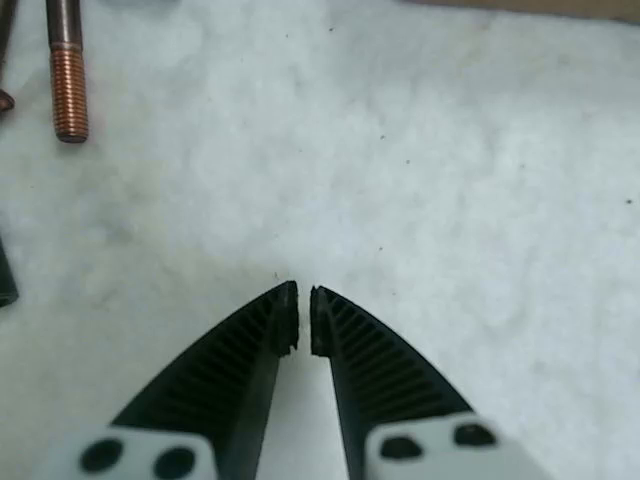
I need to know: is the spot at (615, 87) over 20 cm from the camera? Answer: no
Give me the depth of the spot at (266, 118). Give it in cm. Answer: Around 14.1 cm.
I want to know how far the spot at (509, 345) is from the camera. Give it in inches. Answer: About 5.1 in.
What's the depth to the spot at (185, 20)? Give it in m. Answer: Maybe 0.146 m.
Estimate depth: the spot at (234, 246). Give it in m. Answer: It's about 0.136 m away.
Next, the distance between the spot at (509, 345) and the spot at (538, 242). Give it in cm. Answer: approx 3.1 cm
